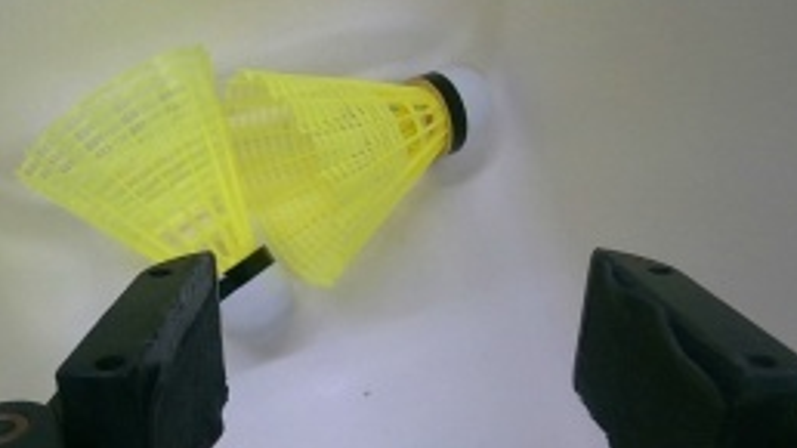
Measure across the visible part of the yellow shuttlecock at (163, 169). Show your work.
Actual span ≈ 5.0 cm
Edge pixels: (50, 197), (233, 152)
Span in pixels = √((233 − 50)² + (197 − 152)²) = 188 px
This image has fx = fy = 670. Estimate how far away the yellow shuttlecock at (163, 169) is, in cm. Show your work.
Depth = focal length × actual span ÷ span in pixels = 670 × 5.0 ÷ 188 = 17.8 cm
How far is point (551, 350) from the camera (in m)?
0.22
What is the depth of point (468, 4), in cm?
21.4
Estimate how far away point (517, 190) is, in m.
0.22
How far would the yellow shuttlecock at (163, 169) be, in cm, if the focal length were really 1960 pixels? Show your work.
Depth = focal length × actual span ÷ span in pixels = 1960 × 5.0 ÷ 188 = 52.1 cm
